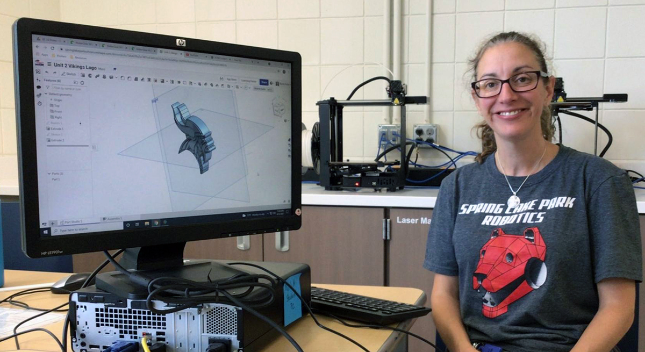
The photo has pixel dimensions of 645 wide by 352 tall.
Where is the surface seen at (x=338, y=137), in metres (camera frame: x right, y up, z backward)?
(0.07, 0.16, -2.21)

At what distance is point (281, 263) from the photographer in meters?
0.95

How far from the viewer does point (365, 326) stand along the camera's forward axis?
88 cm

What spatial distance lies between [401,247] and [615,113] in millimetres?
1141

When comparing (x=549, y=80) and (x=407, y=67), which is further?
(x=407, y=67)

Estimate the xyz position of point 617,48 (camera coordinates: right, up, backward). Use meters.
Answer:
(1.25, 0.54, -2.25)

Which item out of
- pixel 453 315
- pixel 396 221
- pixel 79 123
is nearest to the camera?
pixel 79 123

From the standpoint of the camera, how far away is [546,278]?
114 centimetres

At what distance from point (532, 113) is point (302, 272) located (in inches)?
26.4

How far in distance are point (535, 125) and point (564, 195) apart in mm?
175

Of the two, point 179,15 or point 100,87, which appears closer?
point 100,87

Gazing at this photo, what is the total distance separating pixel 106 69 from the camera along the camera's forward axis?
75cm

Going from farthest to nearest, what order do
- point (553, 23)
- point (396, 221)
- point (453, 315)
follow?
point (553, 23), point (396, 221), point (453, 315)

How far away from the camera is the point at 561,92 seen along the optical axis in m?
1.99

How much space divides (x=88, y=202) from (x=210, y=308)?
23 centimetres

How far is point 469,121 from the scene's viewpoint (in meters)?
2.44

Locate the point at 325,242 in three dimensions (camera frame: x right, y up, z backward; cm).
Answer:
(1, -25, -201)

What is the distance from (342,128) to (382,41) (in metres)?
0.56

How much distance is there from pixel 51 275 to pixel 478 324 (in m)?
1.01

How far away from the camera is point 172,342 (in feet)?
2.34

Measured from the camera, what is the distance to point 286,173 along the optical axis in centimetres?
93

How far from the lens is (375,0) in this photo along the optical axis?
2.51 meters

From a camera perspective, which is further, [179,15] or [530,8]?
[179,15]
